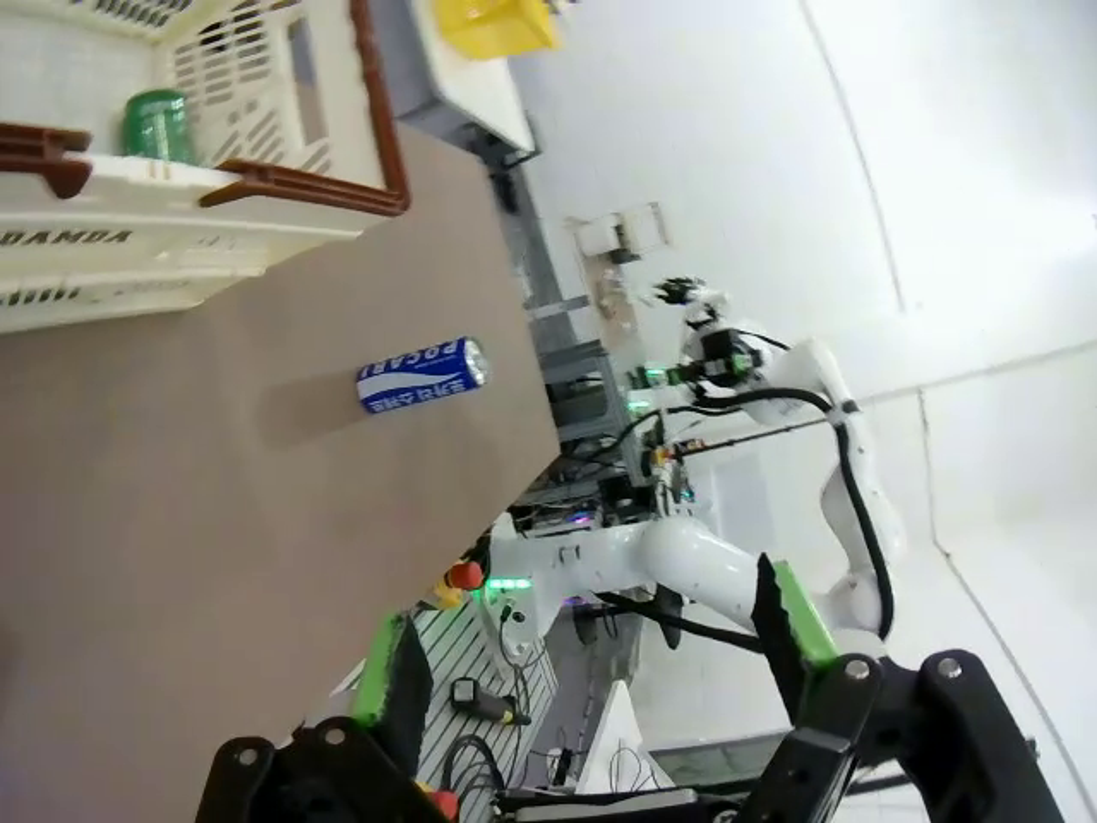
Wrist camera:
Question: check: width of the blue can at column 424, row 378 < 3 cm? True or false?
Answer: False.

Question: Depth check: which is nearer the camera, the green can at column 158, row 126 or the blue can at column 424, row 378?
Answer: Should be the green can.

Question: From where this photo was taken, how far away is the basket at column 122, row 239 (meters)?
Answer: It's 0.223 m away.

